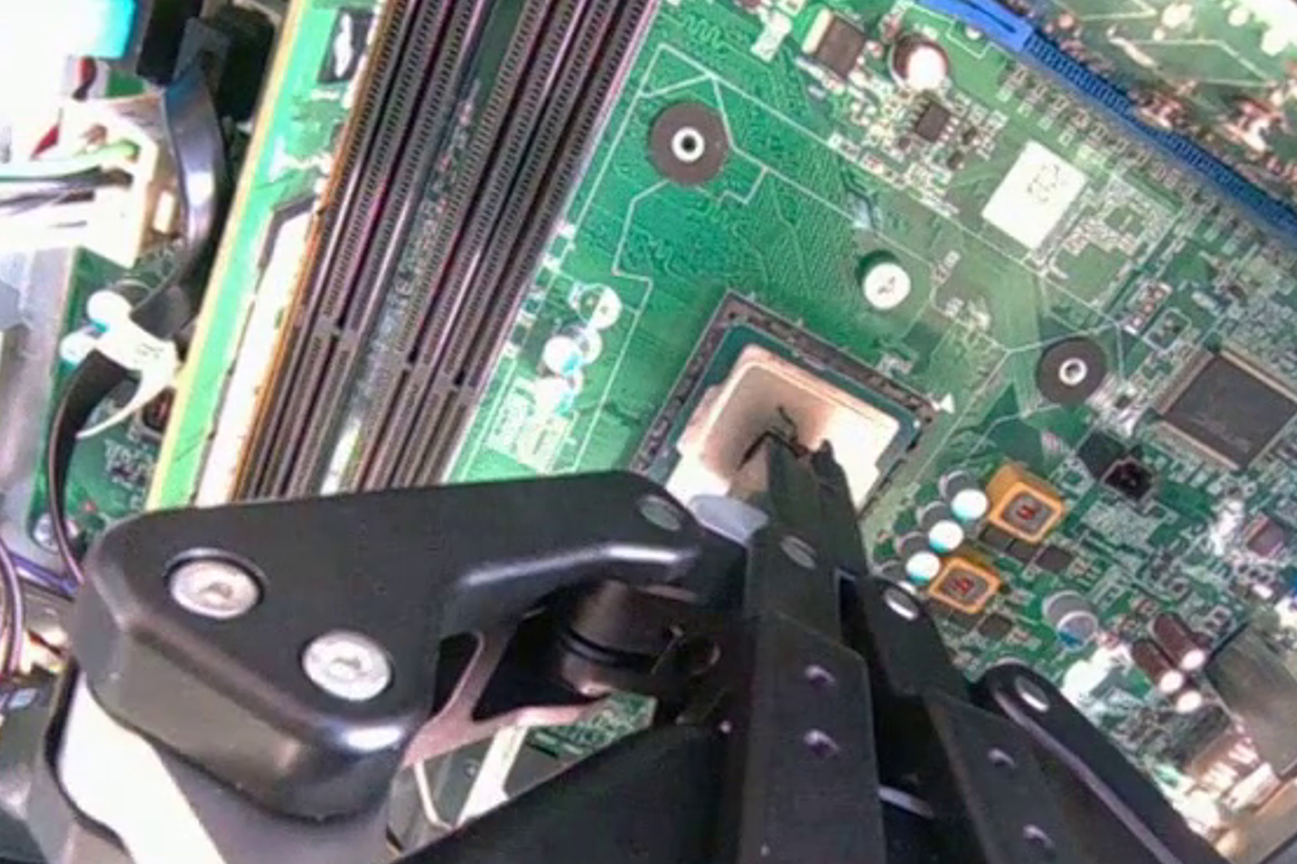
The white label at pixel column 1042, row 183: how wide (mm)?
11 mm
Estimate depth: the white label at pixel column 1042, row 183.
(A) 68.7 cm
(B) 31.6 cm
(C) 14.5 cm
(C) 14.5 cm
